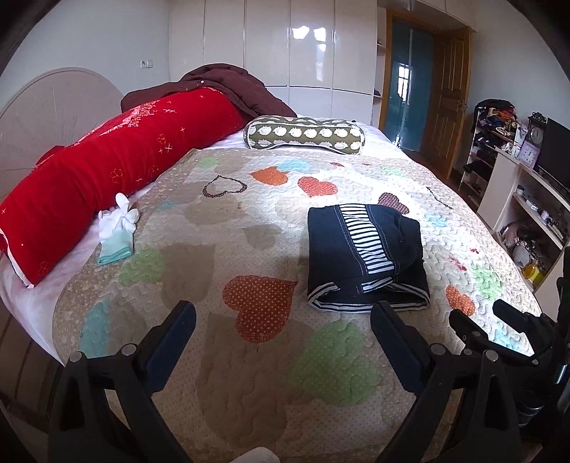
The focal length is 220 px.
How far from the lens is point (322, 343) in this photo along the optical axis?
0.211 meters

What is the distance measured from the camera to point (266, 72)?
1.651 meters

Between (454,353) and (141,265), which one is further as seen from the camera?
(141,265)

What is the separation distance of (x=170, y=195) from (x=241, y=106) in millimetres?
597

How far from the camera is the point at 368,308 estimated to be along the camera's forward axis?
23.5cm

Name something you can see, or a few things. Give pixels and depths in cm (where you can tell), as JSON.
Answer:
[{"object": "wooden door", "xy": [449, 96]}, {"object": "green patterned pillow", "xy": [303, 135], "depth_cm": 67.0}, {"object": "pants", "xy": [367, 258], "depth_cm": 24.2}, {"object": "bed stand glossy white wardrobes", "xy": [285, 46]}, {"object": "long red bolster", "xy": [107, 171], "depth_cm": 36.1}, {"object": "quilt", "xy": [249, 374], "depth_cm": 18.4}]

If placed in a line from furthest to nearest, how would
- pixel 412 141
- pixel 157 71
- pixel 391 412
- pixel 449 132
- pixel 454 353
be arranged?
pixel 412 141
pixel 449 132
pixel 157 71
pixel 454 353
pixel 391 412

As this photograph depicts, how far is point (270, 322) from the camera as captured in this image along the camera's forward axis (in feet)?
0.753

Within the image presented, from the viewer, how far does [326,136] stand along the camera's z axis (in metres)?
0.658

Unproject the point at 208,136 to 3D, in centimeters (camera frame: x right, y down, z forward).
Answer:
(-27.5, -38.1, 71.4)

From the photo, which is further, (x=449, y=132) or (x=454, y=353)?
(x=449, y=132)

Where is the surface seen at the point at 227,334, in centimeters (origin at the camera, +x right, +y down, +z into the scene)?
(-6.0, 10.2, 21.6)

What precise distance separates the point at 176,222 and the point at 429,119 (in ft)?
11.435

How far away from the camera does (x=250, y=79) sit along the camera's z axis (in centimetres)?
91.3

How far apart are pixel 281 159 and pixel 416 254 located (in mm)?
472

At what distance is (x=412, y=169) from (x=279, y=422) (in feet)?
2.425

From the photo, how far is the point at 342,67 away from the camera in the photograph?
1.565 m

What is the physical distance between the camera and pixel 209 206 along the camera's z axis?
1.352 feet
